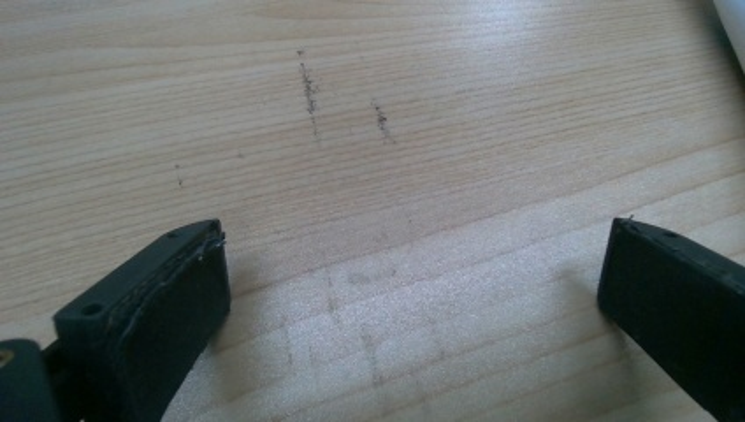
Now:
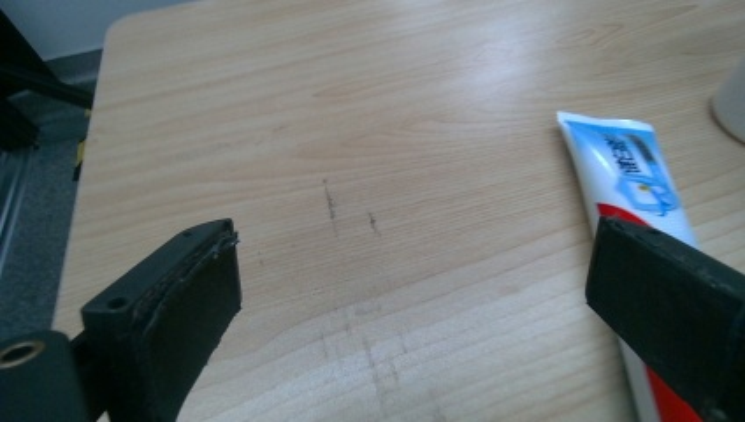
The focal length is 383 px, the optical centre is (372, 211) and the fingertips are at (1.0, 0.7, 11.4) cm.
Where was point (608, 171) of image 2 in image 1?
out of view
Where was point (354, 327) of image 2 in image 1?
[344, 307]
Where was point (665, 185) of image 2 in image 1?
out of view
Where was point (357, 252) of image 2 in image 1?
[354, 170]
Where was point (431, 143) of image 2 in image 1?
[480, 2]
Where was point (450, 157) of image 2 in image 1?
[512, 24]
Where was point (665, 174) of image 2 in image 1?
out of view
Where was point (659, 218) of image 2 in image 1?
out of view
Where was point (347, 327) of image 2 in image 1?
[331, 306]
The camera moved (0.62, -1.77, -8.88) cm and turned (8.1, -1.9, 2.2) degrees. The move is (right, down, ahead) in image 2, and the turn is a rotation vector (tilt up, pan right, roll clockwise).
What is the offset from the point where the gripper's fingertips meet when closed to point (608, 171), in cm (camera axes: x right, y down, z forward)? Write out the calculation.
In image 1: out of view, so can't triangulate
Estimated depth ≈ 19.5 cm
Right of the camera = (x - centre x) · depth / focal length = (608 - 372) · 19.5 / 383 = 12.0 cm
Down from the camera = (y - centre y) · depth / focal length = (171 - 211) · 19.5 / 383 = -2.0 cm
From the fingertips = (right, down, depth) - fingertips = (12.0, -2.0, 19.5) - (1.0, 0.7, 11.4) = (11.0, -2.7, 8.1) cm
Would closing now pinch that exact spot? no
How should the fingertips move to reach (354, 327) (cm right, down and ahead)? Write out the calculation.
In image 1: (344, 307)
Lens distortion: small
Corrected for the turn = (344, 307) rotated by (-8.1, 1.9, -2.2) degrees = (361, 368)
Parallax in y = 368 - 327 = 41 px
Pixels from centre = 368 - 211 = 157 px
Depth = (focal length · move down - pixels from centre · move ahead) / parallax = (383 · (-1.77) - 157 · (-8.88)) / 41 = (-677.91 - (-1394.16)) / 41 = 716.25 / 41 = 17.5 cm
Right of the camera = (x - centre x) · depth / focal length = (354 - 372) · 17.5 / 383 = -0.8 cm
Down from the camera = (y - centre y) · depth / focal length = (327 - 211) · 17.5 / 383 = 5.3 cm
From the fingertips = (right, down, depth) - fingertips = (-0.8, 5.3, 17.5) - (1.0, 0.7, 11.4) = (-1.8, 4.6, 6.1) cm
Would closing now pinch that exact spot? no
